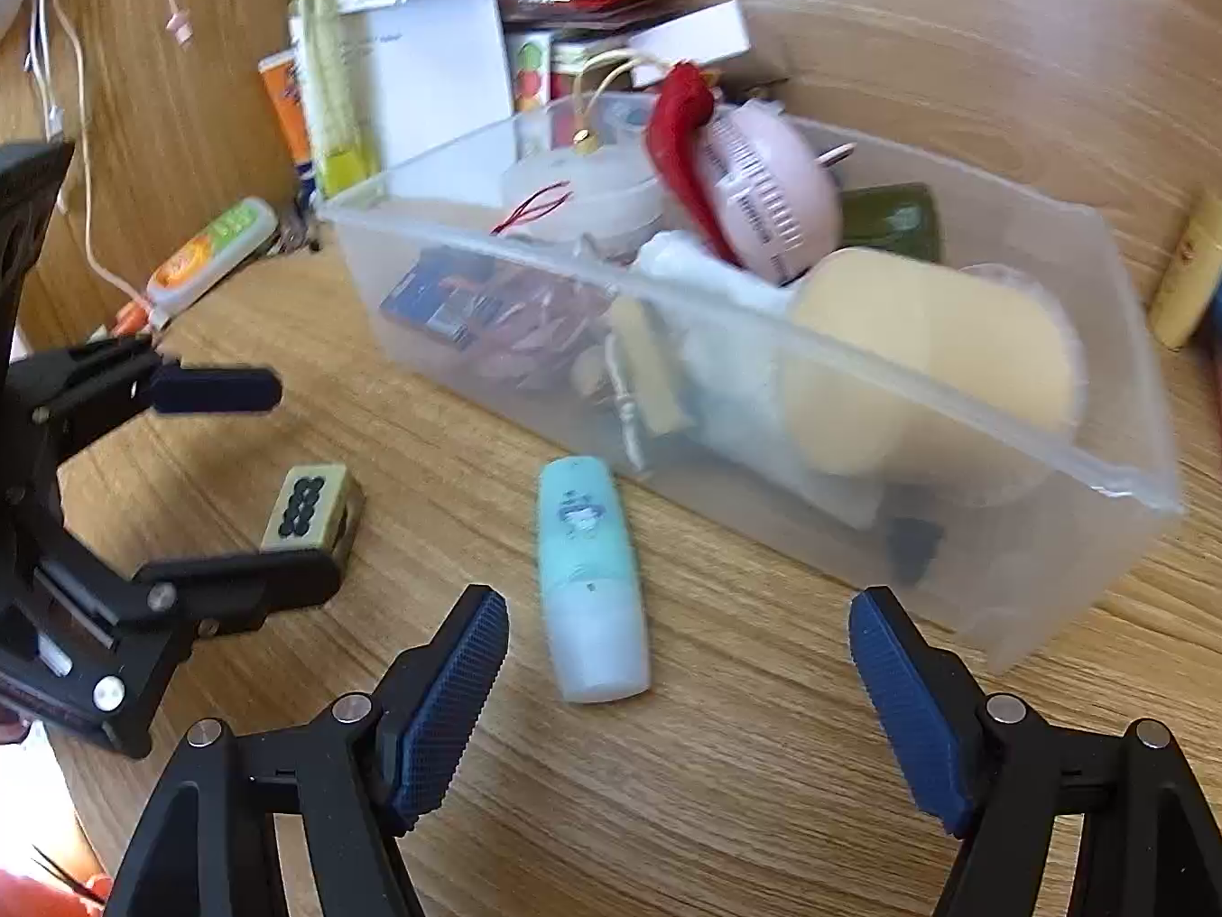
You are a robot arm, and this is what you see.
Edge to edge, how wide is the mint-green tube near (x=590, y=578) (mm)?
The breadth of the mint-green tube near (x=590, y=578) is about 26 millimetres.
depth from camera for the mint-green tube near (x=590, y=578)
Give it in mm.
The camera is separated from the mint-green tube near (x=590, y=578) by 132 millimetres.
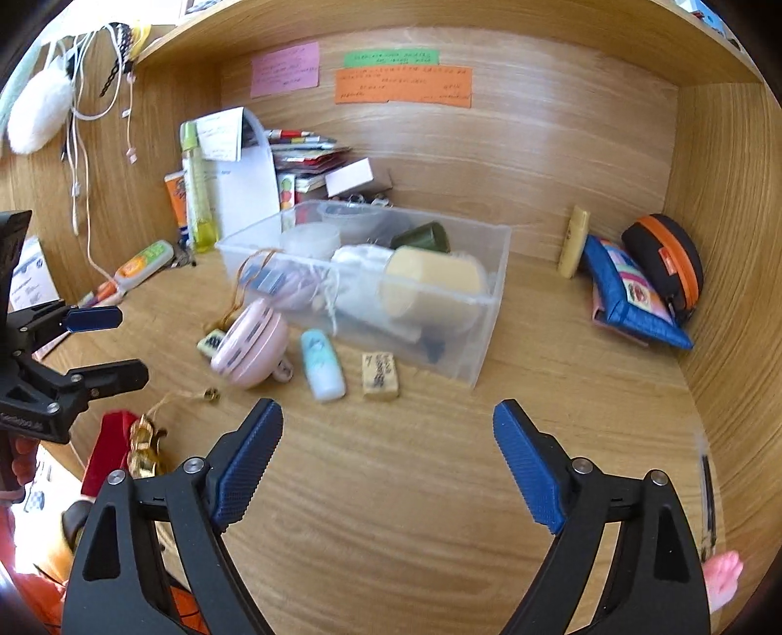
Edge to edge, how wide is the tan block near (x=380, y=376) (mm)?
The breadth of the tan block near (x=380, y=376) is about 26 millimetres.
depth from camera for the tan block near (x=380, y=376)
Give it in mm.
The camera is separated from the tan block near (x=380, y=376) by 212 millimetres.
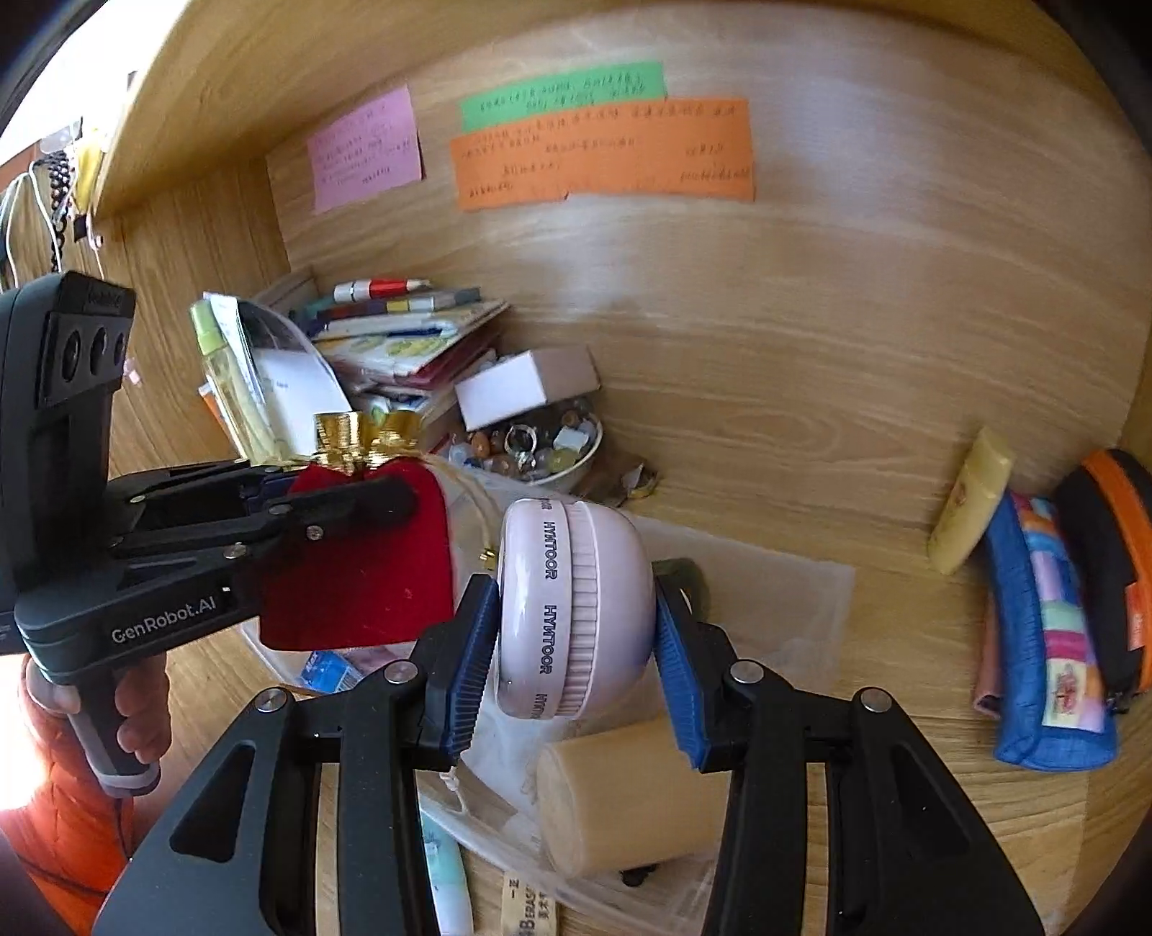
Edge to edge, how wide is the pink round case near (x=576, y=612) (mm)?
The breadth of the pink round case near (x=576, y=612) is about 35 millimetres.
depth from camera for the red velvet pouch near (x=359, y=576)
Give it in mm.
The camera is separated from the red velvet pouch near (x=359, y=576) by 135 millimetres.
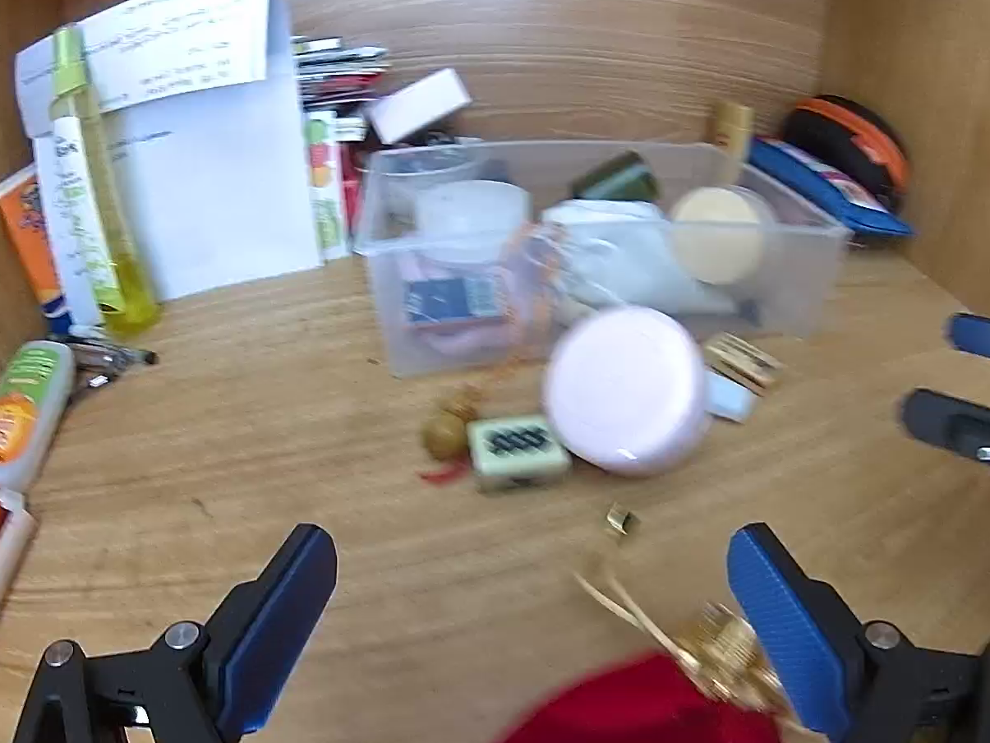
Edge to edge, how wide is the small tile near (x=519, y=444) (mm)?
The breadth of the small tile near (x=519, y=444) is about 34 millimetres.
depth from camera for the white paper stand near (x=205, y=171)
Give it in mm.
The camera is separated from the white paper stand near (x=205, y=171) by 257 millimetres.
